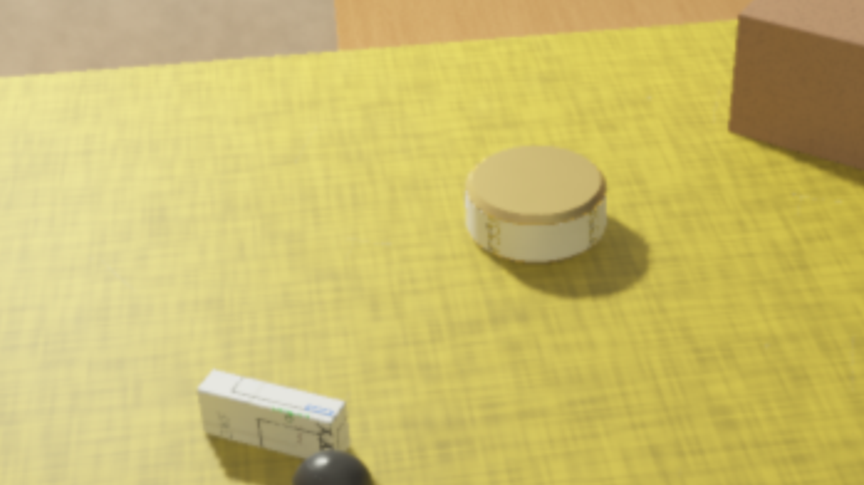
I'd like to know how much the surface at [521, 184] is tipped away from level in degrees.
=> 0°
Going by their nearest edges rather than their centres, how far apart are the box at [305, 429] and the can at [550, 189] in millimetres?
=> 176 mm
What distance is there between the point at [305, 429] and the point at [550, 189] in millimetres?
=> 232 mm
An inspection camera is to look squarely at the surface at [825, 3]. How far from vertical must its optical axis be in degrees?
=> 0°
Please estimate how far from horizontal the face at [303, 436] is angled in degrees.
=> 90°
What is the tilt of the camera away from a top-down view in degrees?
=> 55°
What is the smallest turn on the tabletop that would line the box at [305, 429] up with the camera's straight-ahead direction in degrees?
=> 66°
